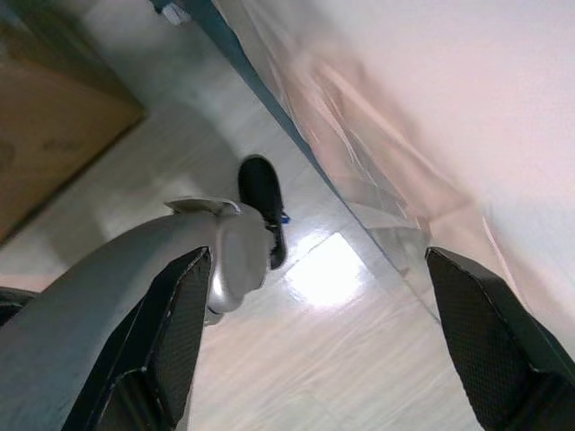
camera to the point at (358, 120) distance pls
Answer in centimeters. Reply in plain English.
It's 22.2 cm away.

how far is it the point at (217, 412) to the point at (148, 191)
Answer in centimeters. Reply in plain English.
~43.6 cm

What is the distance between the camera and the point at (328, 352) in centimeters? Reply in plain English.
Estimated at 68.7 cm.

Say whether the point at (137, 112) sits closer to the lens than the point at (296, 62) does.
no

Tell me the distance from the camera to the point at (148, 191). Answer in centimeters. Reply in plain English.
The point at (148, 191) sits about 63.1 cm away.

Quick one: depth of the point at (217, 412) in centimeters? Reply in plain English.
The point at (217, 412) sits about 69.2 cm away.

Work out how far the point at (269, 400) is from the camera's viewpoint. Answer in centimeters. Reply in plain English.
Roughly 70.8 cm from the viewpoint.

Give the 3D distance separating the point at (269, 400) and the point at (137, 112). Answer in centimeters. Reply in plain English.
Roughly 58.3 cm.

